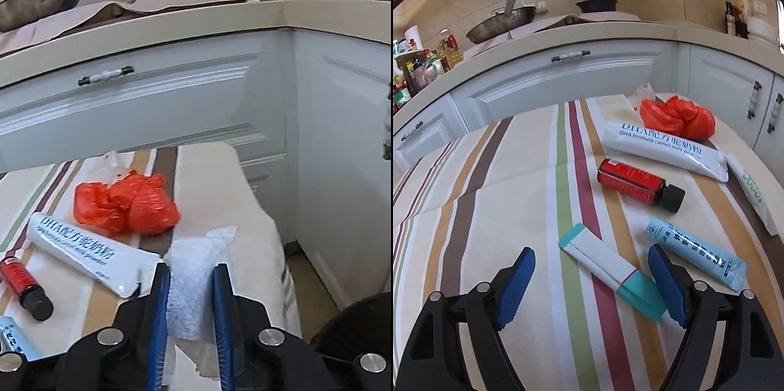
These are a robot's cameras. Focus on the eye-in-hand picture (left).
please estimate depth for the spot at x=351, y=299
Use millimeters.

680 mm.

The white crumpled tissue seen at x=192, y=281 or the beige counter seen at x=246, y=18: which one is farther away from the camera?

The beige counter.

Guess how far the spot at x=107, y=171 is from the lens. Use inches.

16.5 in.

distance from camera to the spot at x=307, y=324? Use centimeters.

81.6 cm.

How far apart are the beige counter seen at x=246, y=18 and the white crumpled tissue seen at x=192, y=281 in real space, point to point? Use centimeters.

64.4 cm.

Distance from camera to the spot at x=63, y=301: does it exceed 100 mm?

Yes.

